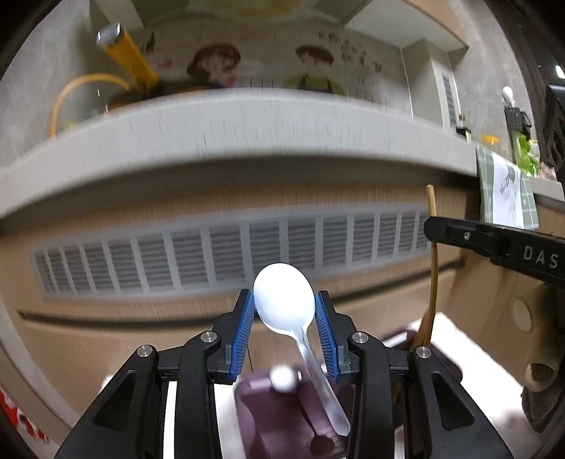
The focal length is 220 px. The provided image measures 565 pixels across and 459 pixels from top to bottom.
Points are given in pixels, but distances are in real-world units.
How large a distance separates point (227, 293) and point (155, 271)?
0.256 ft

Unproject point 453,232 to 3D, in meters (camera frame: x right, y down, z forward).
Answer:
(0.117, -0.004, 0.116)

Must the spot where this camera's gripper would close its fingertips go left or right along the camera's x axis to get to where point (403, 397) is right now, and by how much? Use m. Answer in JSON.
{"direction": "right", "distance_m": 0.045}

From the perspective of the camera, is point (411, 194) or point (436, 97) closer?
point (411, 194)

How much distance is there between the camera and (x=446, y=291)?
32.9cm

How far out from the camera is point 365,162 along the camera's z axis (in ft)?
0.710

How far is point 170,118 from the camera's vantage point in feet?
0.449

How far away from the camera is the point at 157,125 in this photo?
0.445ft

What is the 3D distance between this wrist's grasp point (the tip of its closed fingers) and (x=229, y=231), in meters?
0.095

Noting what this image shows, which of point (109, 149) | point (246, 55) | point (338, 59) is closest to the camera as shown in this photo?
point (109, 149)

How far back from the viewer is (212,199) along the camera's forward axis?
188 mm

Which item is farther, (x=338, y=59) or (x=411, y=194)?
(x=338, y=59)

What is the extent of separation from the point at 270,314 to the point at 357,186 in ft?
0.552

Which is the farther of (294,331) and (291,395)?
(291,395)

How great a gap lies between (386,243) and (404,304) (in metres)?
0.125

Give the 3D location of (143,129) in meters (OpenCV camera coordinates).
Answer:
(-0.113, -0.089, 0.133)

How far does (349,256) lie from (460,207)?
24.5 cm

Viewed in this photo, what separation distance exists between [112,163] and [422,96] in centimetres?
117.7

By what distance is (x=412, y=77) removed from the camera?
2.360 ft

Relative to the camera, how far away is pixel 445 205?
10.55 inches

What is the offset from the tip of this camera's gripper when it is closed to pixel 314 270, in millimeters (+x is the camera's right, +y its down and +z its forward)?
(34, 0, 103)

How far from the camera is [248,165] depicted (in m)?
0.189

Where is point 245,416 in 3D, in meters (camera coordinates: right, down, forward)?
(-0.027, 0.126, 0.114)

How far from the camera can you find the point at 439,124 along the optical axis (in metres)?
0.682

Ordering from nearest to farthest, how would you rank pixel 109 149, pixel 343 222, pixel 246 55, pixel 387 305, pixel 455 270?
pixel 109 149
pixel 343 222
pixel 387 305
pixel 455 270
pixel 246 55

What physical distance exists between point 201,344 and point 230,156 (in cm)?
14.0

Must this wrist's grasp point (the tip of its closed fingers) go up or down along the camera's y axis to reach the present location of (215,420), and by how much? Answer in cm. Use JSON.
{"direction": "down", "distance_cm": 1.9}
